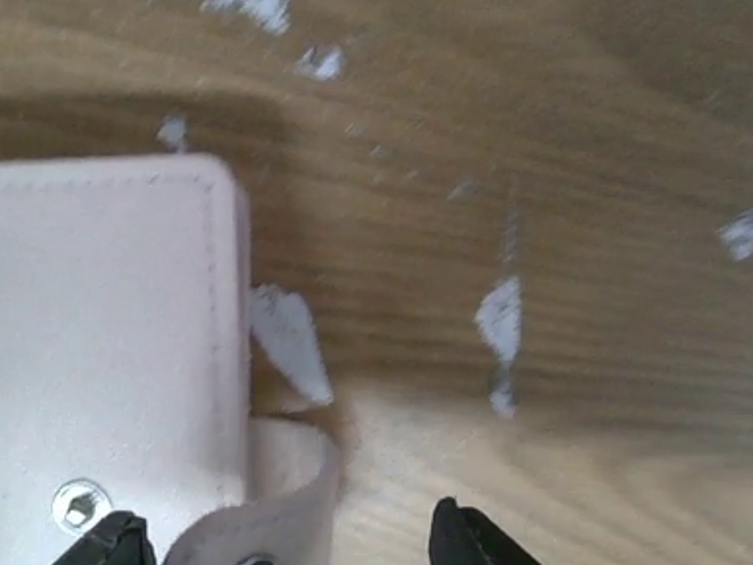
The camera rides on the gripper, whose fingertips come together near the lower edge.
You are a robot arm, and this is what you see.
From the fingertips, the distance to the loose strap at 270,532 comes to 0.005 metres.
